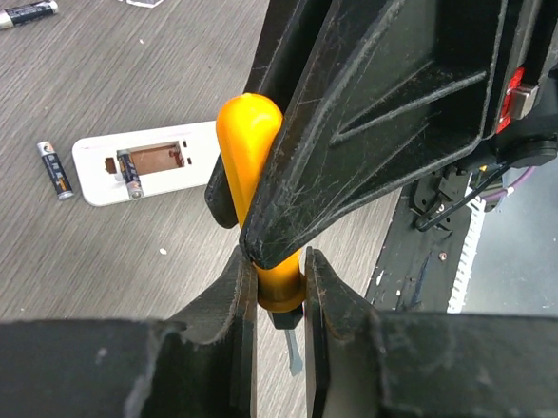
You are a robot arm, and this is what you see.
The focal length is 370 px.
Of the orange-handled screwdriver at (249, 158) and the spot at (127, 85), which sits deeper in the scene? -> The spot at (127, 85) sits farther back.
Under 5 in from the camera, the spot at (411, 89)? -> Yep.
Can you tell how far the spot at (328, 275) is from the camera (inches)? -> Depth: 4.2 in.
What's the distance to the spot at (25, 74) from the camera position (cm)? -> 26.8 cm from the camera.
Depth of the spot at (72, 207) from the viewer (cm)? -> Depth: 26.9 cm.
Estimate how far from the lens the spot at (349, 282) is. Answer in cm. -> About 35.9 cm from the camera.
